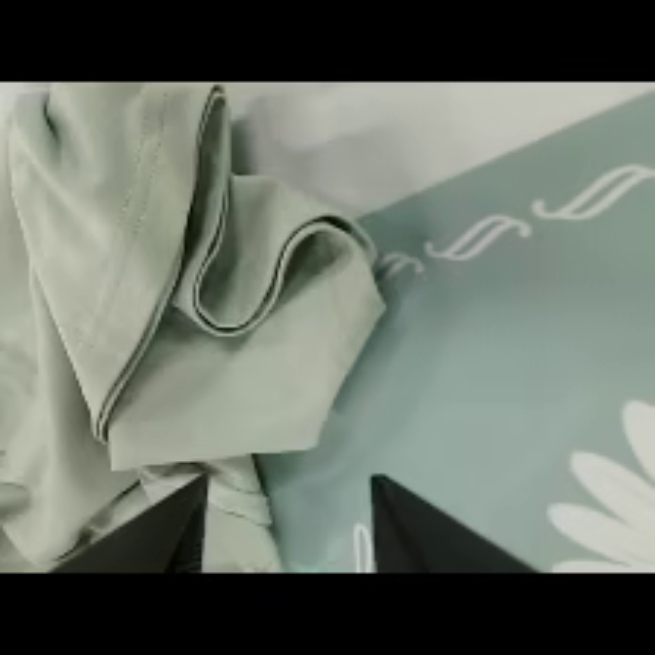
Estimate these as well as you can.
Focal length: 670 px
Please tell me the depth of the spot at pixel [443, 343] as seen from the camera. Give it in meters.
The depth is 0.224 m.
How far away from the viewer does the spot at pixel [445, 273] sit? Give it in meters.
Somewhere near 0.215 m.
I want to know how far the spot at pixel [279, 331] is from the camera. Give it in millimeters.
That's 263 mm.
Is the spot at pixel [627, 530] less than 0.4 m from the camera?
yes
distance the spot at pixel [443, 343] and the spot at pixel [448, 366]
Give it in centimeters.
The distance is about 0.8 cm.
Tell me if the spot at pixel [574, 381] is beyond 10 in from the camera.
no
